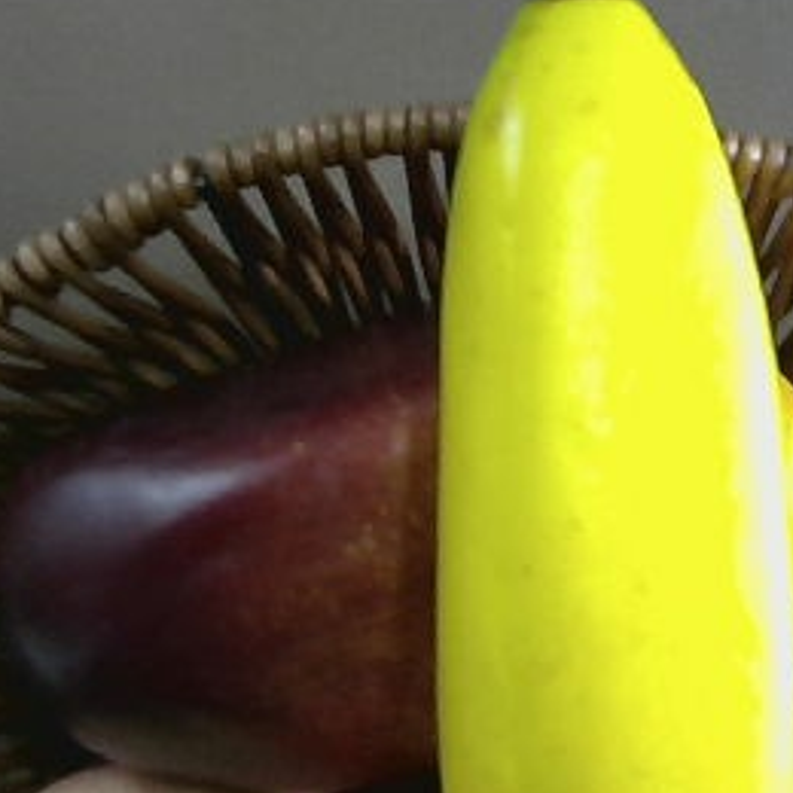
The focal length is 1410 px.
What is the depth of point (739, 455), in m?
0.153
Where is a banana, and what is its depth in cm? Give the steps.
Location: (623, 718)
Endpoints: (441, 460), (780, 451)
Span in the image = sqrt((780 - 441)**2 + (460 - 451)**2) = 339 px
Real span ~ 3.8 cm
Distance from the camera = focal length * real span / span in the image = 1410 * 3.8 / 339 = 15.8 cm
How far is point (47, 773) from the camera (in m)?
0.232
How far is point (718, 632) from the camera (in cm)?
14.7
